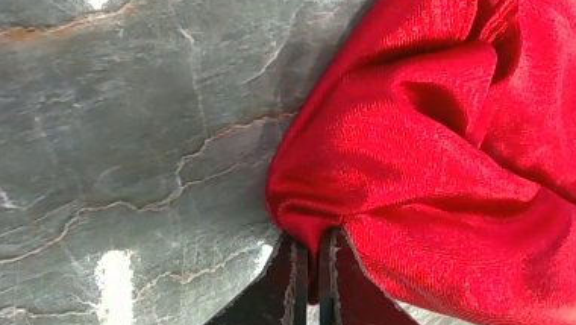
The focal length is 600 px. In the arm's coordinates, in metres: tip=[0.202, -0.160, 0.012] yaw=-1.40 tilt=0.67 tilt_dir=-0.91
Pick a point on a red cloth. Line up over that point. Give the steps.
Red cloth: pixel (507, 120)
Spot straight below the gripper: (296, 221)
Offset right in the picture ~ 0.079 m
Offset up in the picture ~ 0.005 m
Picture right, in the arm's axes = (cos(yaw), sin(yaw)) = (cos(-1.40), sin(-1.40)) = (0.170, -0.985)
Picture up, in the arm's axes = (-sin(yaw), cos(yaw)) = (0.985, 0.170)
Move = offset right * picture right + offset up * picture up = 0.079 * (0.170, -0.985) + 0.005 * (0.985, 0.170) = (0.018, -0.077) m
Target = tip + move = (0.202, -0.160) + (0.018, -0.077) = (0.220, -0.237) m
Distance to move = sqrt(0.018**2 + (-0.077)**2) = 0.079 m
Lined up already (within 0.02 m)? 0.079 >= 0.02, so no
